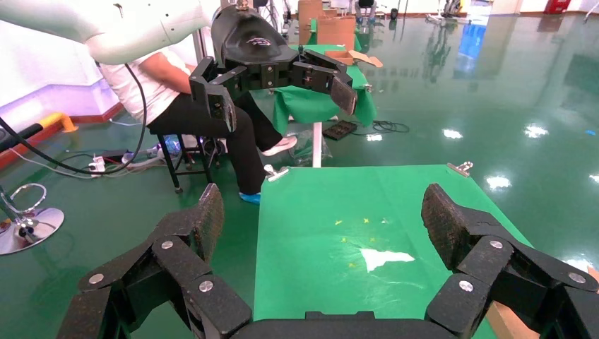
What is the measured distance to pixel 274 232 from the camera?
67.5 centimetres

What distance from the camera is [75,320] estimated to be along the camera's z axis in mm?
73

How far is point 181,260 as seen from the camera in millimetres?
91
